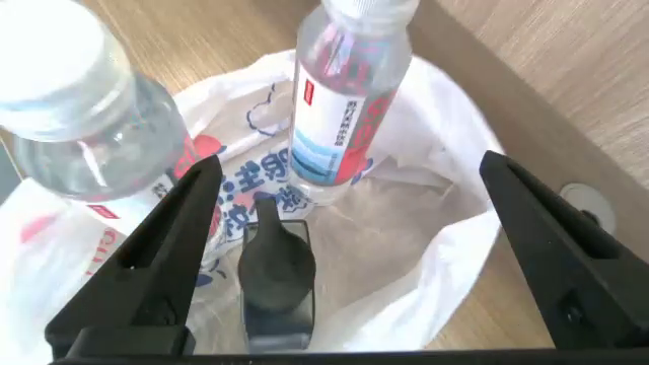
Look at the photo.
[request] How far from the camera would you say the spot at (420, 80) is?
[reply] 10 inches
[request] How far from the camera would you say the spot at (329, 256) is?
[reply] 11 inches
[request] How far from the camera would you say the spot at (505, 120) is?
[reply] 15 inches
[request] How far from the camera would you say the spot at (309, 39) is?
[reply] 6 inches
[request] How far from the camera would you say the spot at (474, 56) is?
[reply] 16 inches
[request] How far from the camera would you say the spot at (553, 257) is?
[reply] 3 inches
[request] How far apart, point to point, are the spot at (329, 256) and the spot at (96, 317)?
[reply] 9 inches
